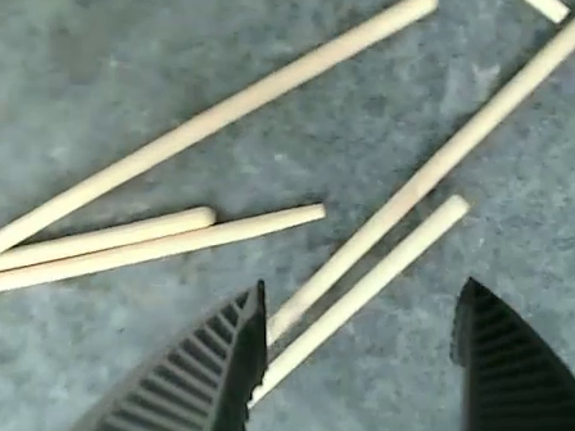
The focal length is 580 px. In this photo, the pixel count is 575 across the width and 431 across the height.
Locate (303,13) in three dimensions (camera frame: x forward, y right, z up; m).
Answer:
(0.146, 0.004, 0.051)

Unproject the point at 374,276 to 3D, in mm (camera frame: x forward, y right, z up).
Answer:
(163, 24, -17)

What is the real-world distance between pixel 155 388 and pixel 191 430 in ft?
0.041

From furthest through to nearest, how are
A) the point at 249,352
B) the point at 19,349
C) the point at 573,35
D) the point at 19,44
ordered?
1. the point at 19,349
2. the point at 19,44
3. the point at 573,35
4. the point at 249,352

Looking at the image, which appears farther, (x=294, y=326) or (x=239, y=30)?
(x=294, y=326)

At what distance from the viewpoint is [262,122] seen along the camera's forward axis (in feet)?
0.510

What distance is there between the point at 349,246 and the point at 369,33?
56 millimetres

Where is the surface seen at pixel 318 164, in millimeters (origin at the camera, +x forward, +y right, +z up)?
(156, 9, 14)

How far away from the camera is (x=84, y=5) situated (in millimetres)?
154

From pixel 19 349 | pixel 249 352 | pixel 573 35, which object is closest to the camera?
pixel 249 352

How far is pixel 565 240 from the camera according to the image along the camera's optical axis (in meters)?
0.154

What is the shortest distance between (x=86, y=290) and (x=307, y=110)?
0.085 metres

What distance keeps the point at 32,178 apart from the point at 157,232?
0.039 meters

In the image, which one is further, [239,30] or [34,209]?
[34,209]

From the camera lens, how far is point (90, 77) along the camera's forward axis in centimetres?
15.9

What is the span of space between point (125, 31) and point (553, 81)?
11.1 centimetres

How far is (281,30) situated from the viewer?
5.83 inches

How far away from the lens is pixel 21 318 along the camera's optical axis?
0.597 feet

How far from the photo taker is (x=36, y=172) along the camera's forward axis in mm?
168

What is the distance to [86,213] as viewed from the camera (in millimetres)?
170

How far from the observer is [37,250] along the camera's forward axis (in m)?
0.172

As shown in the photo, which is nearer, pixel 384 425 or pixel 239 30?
pixel 239 30

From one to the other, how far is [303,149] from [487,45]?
0.176ft
